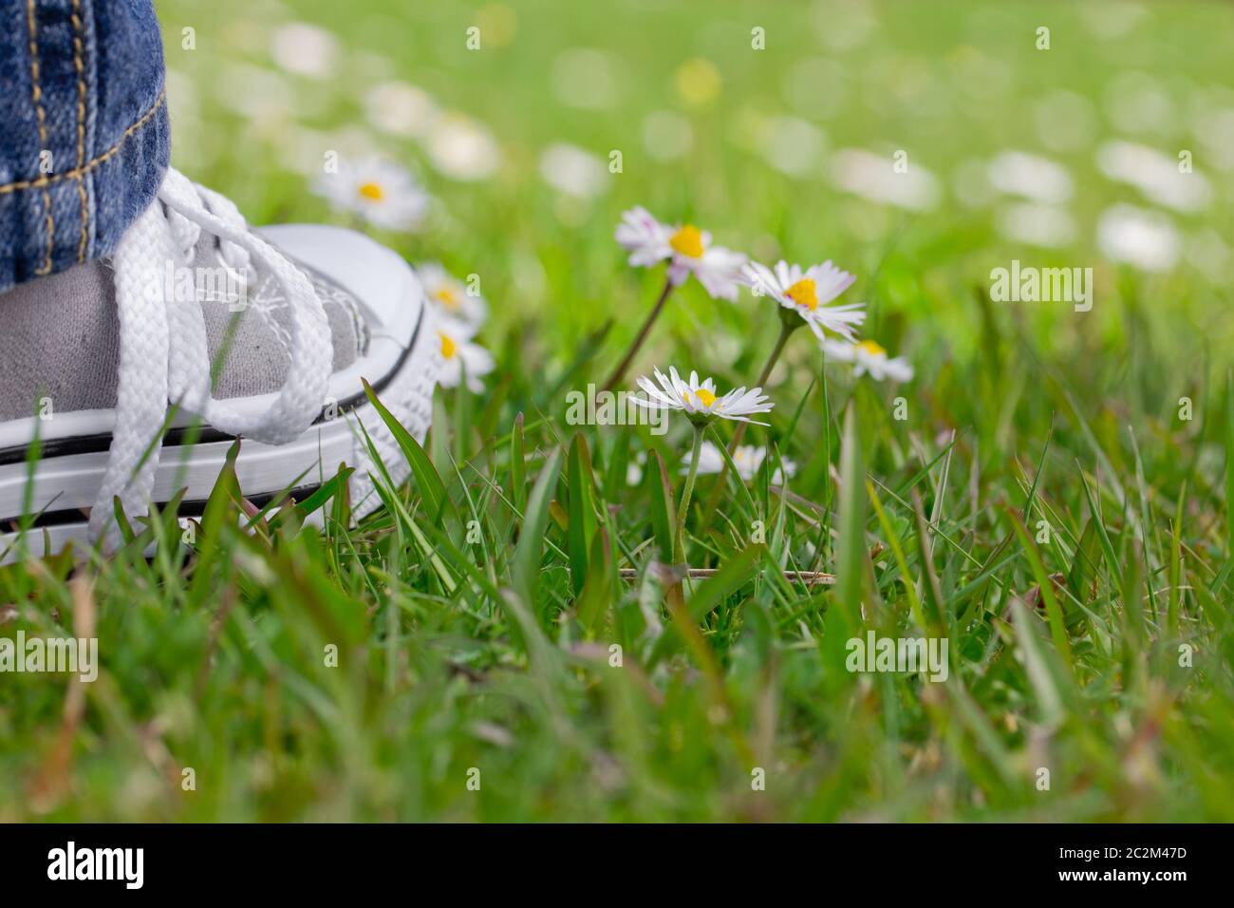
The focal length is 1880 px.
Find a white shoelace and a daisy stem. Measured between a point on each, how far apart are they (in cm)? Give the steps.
White shoelace: pixel (183, 342), depth ~ 31.2 cm
Daisy stem: pixel (689, 492), depth ~ 31.2 cm
Offset across the image ~ 8.7 cm
Depth offset = 31.2 - 31.2 = 0.0 cm
Distance = sqrt(offset across the image**2 + depth offset**2) = sqrt(8.7**2 + 0.0**2) = 8.7 cm
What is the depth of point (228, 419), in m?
0.312
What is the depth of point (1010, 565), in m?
0.314
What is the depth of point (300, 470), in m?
0.325
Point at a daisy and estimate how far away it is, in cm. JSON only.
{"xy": [701, 398], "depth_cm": 31.1}
